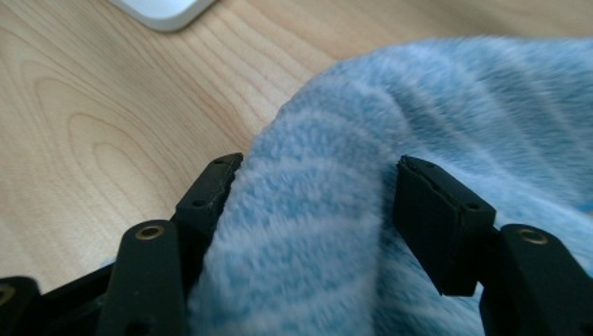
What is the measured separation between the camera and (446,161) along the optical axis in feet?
0.398

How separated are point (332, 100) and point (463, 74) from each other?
2.28 inches

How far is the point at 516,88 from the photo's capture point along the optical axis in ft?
0.377

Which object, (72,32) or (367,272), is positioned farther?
(72,32)

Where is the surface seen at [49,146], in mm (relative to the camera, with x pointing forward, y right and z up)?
(139, -114, 10)

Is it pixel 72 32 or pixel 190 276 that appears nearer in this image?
pixel 190 276

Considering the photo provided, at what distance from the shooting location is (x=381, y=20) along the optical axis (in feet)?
0.569

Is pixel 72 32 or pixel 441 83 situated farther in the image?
pixel 72 32

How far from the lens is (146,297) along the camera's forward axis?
51mm

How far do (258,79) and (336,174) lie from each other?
3.58 inches

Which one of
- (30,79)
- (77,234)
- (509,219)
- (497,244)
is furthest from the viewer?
(30,79)

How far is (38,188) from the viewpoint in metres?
0.132

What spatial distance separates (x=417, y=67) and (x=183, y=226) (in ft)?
0.324

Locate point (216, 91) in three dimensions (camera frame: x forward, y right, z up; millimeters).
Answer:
(152, -40, 38)

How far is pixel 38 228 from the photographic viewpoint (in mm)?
126

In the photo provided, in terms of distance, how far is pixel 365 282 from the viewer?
0.076m

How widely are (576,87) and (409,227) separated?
85mm

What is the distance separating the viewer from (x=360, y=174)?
0.090 m

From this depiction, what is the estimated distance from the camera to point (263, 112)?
14.9cm

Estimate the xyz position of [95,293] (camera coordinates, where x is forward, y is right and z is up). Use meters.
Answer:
(0.062, -0.041, -0.026)

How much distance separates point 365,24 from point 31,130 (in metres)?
0.178

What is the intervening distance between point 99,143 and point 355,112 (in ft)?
0.388

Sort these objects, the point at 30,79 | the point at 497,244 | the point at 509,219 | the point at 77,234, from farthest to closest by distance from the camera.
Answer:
the point at 30,79
the point at 77,234
the point at 509,219
the point at 497,244
